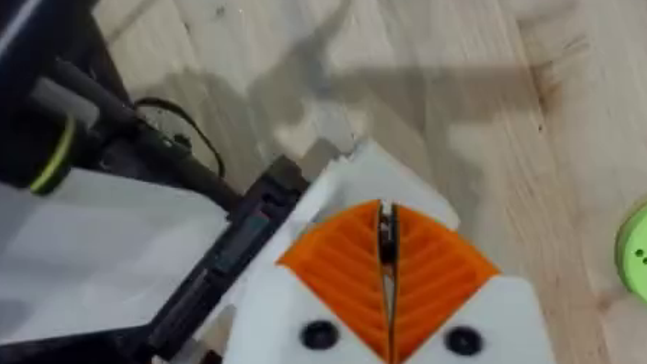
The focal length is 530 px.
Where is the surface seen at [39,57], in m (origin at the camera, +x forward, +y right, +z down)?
(0.105, -0.052, -0.023)

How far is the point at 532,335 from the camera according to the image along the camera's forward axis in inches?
4.44

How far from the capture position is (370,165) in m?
0.218

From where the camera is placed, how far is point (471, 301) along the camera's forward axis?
0.125 meters

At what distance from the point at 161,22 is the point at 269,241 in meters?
0.252

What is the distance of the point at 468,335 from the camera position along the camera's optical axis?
0.115 m

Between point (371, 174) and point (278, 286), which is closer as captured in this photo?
point (278, 286)

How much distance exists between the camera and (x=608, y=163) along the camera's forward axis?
38.2cm

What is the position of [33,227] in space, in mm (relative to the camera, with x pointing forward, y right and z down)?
(146, -75, 12)

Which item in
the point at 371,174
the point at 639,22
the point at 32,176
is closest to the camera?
the point at 32,176

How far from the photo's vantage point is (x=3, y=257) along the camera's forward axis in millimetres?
145

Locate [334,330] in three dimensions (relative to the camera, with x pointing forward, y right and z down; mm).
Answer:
(119, 3, 34)

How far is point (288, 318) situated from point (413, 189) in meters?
0.115

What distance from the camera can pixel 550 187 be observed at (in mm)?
390

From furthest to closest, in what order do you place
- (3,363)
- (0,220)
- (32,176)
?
(3,363) > (0,220) > (32,176)

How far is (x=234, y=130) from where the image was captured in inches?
16.15

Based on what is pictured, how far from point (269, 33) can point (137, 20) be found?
0.314ft

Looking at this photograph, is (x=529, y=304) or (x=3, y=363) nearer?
(x=529, y=304)

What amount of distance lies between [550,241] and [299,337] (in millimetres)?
334

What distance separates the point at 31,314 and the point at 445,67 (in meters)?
0.307

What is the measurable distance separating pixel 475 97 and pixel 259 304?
30.1 centimetres

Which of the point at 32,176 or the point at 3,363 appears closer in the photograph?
the point at 32,176

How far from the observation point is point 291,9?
0.391 m
